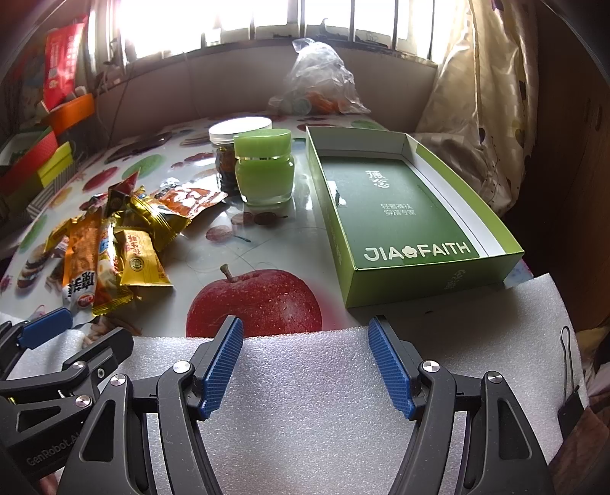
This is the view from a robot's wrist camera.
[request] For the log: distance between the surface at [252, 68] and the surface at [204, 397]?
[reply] Somewhere around 27.9 inches.
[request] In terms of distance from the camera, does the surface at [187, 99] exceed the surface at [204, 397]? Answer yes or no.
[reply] Yes
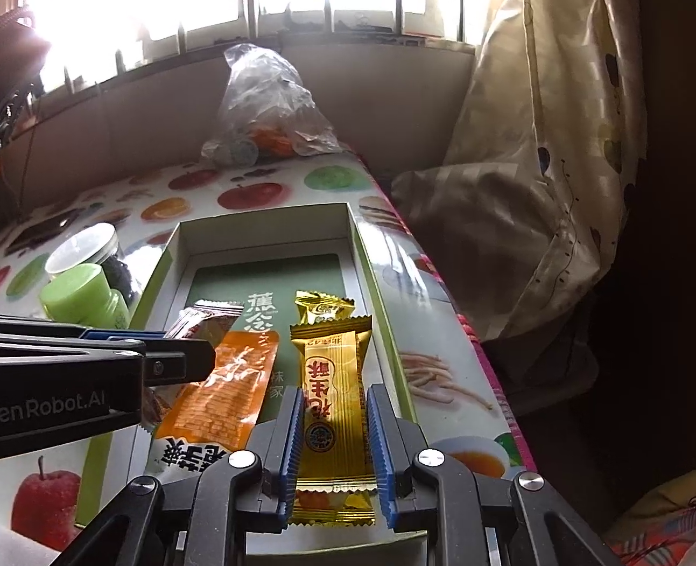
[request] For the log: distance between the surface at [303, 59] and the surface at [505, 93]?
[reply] Somewhere around 15.2 inches.
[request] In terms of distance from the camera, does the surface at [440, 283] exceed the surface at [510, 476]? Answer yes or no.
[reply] Yes
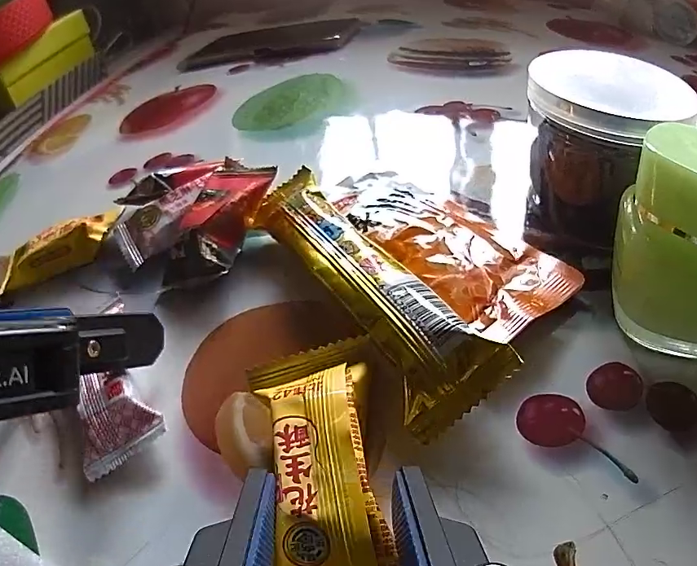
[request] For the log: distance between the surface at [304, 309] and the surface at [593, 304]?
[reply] Somewhere around 4.1 inches.
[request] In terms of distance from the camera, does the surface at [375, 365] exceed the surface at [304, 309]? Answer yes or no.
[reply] No
